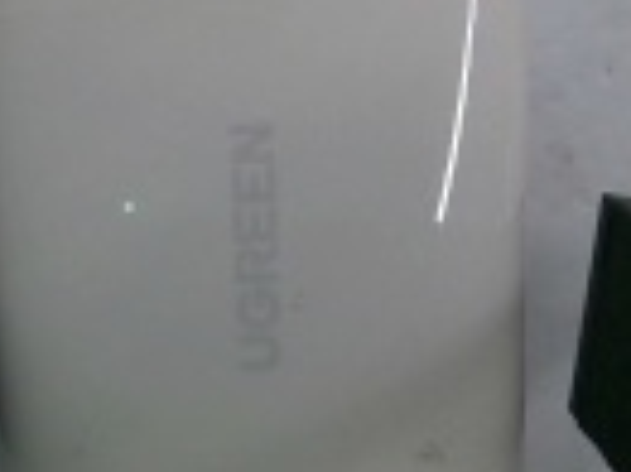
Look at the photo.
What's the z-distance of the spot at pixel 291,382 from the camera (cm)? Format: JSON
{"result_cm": 9.0}
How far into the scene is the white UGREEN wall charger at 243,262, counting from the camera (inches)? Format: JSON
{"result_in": 3.5}
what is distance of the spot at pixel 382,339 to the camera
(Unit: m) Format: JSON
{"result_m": 0.090}
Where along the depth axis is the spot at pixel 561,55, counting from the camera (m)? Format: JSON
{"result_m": 0.114}
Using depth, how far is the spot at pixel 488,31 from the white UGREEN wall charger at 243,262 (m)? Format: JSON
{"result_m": 0.027}
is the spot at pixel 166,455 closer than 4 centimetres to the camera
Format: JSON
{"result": false}
